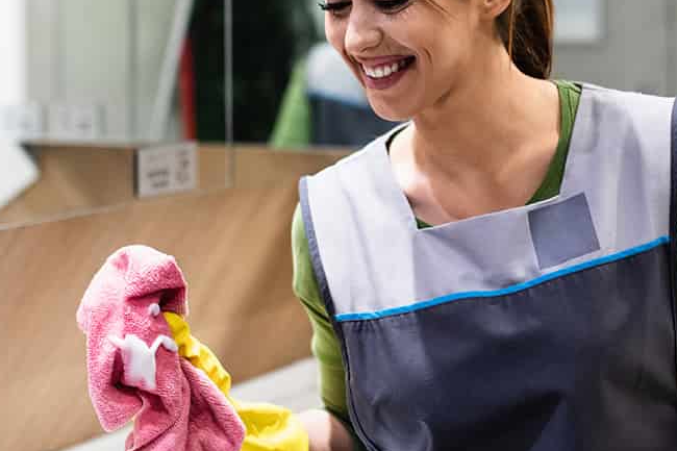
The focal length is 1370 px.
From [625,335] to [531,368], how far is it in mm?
75

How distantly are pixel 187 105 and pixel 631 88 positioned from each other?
592 millimetres

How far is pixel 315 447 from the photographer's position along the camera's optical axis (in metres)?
1.13

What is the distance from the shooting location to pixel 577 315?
0.99 metres

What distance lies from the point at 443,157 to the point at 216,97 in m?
0.83

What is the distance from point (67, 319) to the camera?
1535 millimetres

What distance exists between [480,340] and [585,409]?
0.30 ft

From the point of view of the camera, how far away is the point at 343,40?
1.01m

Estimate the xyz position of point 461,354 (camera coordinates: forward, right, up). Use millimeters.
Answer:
(1001, 91, -95)

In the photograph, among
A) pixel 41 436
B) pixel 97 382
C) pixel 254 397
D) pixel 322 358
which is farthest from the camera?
pixel 254 397

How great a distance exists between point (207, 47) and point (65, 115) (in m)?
0.25

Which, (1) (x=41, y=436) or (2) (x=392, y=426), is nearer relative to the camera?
(2) (x=392, y=426)

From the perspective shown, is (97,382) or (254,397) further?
(254,397)

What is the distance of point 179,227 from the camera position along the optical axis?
1.70m

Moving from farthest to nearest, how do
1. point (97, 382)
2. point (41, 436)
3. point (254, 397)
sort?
point (254, 397) → point (41, 436) → point (97, 382)

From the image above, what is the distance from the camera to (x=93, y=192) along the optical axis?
1.62 m

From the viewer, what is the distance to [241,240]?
1.80 metres

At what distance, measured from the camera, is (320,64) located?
6.75 feet

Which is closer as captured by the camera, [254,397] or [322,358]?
[322,358]

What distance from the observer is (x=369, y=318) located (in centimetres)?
104

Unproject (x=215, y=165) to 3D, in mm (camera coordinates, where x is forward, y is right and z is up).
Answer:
(1797, -159, 78)

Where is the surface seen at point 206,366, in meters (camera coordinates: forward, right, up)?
(1.06, -0.10, -0.11)

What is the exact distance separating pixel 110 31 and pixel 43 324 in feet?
1.50
